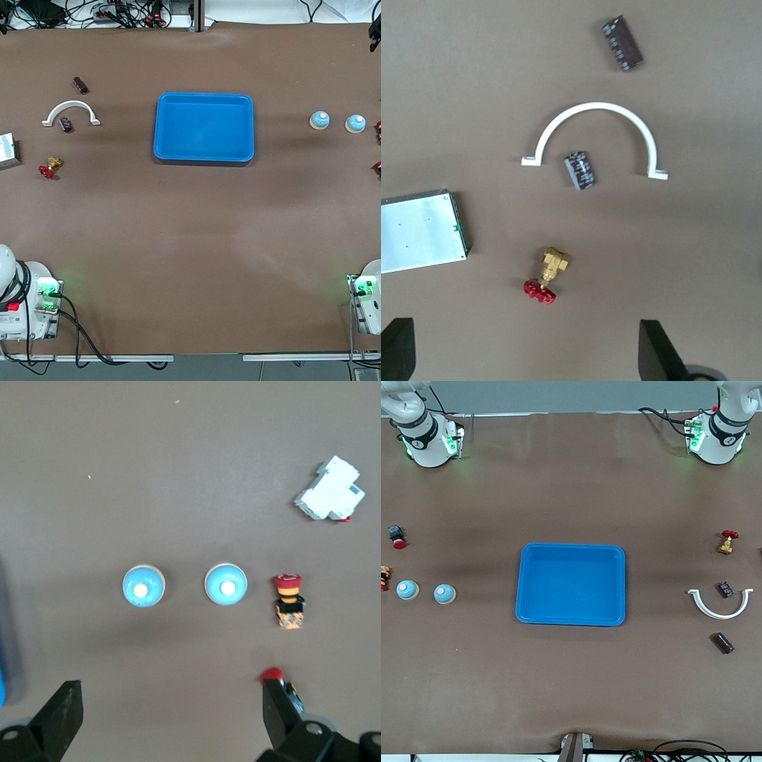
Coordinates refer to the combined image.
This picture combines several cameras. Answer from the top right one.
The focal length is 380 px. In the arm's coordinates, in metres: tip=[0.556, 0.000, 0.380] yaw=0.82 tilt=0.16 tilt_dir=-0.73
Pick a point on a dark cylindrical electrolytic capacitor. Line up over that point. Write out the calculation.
Dark cylindrical electrolytic capacitor: at (622, 43)
Where the gripper would land: (541, 171)
Gap right in the picture ≈ 0.105 m
Gap up in the picture ≈ 0.163 m
Picture right, in the arm's axes = (cos(yaw), sin(yaw)) = (cos(0.82), sin(0.82)) = (0.682, 0.731)
Picture up, in the arm's axes = (-sin(yaw), cos(yaw)) = (-0.731, 0.682)
Move = gap right × picture right + gap up × picture up = 0.105 × (0.682, 0.731) + 0.163 × (-0.731, 0.682) = (-0.048, 0.188) m
Goal = tip + move = (0.556, 0.000) + (-0.048, 0.188) = (0.508, 0.188) m
Length of the move = √((-0.048)² + 0.188²) = 0.194 m
Lined up before moving (within 0.02 m)? 0.194 ≥ 0.02, so no
